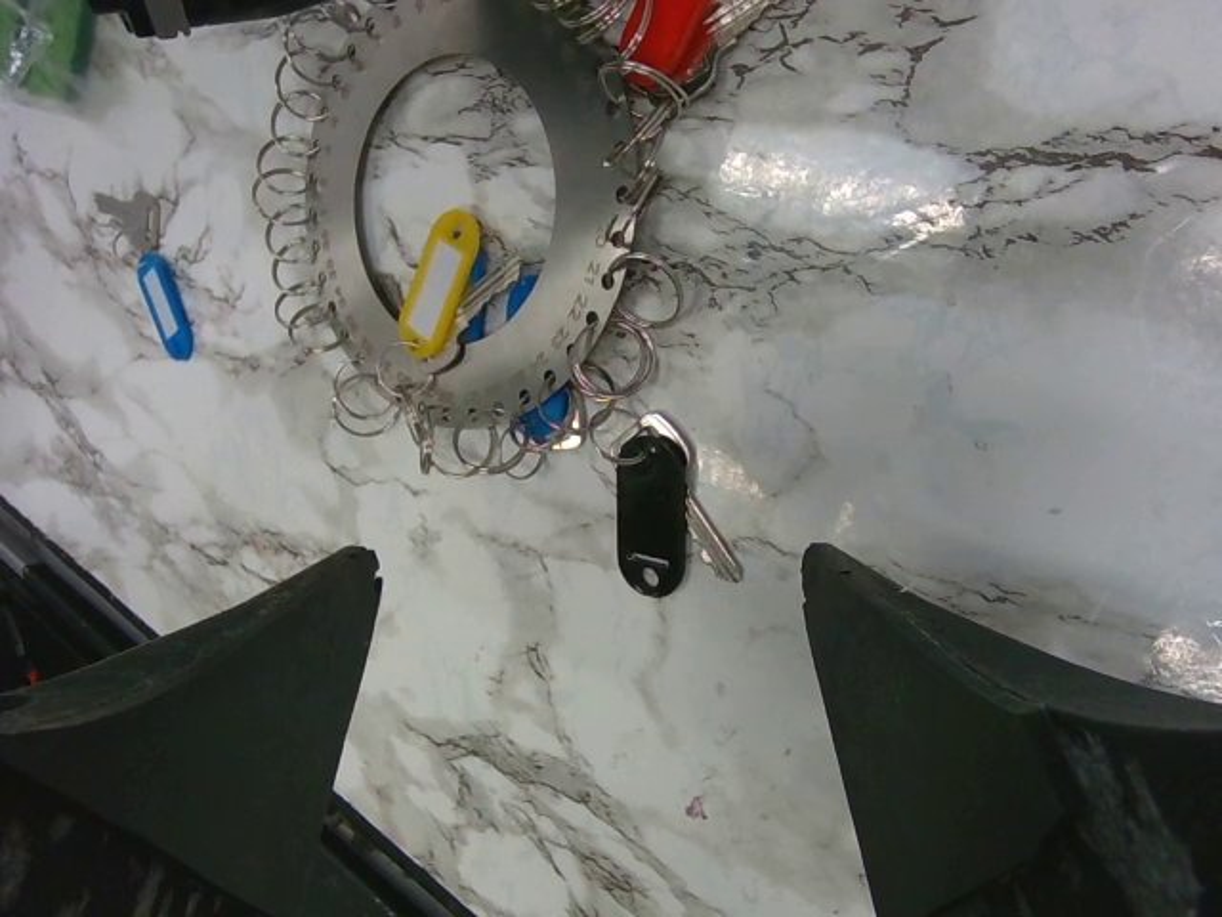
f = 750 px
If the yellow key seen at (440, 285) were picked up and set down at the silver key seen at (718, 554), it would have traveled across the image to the right.
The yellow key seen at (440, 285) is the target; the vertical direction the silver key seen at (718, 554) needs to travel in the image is up.
